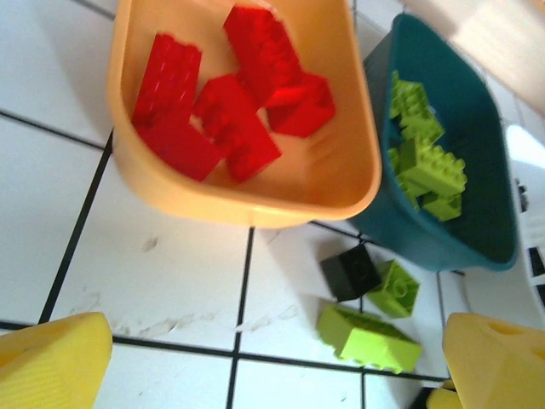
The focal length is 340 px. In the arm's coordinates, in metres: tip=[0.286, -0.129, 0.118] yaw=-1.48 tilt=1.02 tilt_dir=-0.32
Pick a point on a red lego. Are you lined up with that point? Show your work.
Red lego: pixel (224, 106)
Spot straight below the gripper: (164, 344)
Offset right in the image ≈ 0.009 m
Offset up in the image ≈ 0.137 m
Image right, in the arm's axes = (cos(yaw), sin(yaw)) = (cos(-1.48), sin(-1.48)) = (0.091, -0.996)
Image up, in the arm's axes = (-sin(yaw), cos(yaw)) = (0.996, 0.091)
Move = offset right · image right + offset up · image up = 0.009 · (0.091, -0.996) + 0.137 · (0.996, 0.091) = (0.137, 0.004) m
Target = tip + move = (0.286, -0.129) + (0.137, 0.004) = (0.423, -0.125) m
Length of the move = √(0.137² + 0.004²) = 0.137 m
Lined up (within 0.02 m)? 0.137 ≥ 0.02, so no
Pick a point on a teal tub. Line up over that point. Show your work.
Teal tub: pixel (479, 238)
Spot straight below the gripper: (164, 344)
Offset right in the image ≈ 0.262 m
Offset up in the image ≈ 0.094 m
Image right, in the arm's axes = (cos(yaw), sin(yaw)) = (cos(-1.48), sin(-1.48)) = (0.091, -0.996)
Image up, in the arm's axes = (-sin(yaw), cos(yaw)) = (0.996, 0.091)
Move = offset right · image right + offset up · image up = 0.262 · (0.091, -0.996) + 0.094 · (0.996, 0.091) = (0.117, -0.252) m
Target = tip + move = (0.286, -0.129) + (0.117, -0.252) = (0.403, -0.381) m
Length of the move = √(0.117² + (-0.252)²) = 0.278 m
Lined up already (within 0.02 m)? 0.278 ≥ 0.02, so no
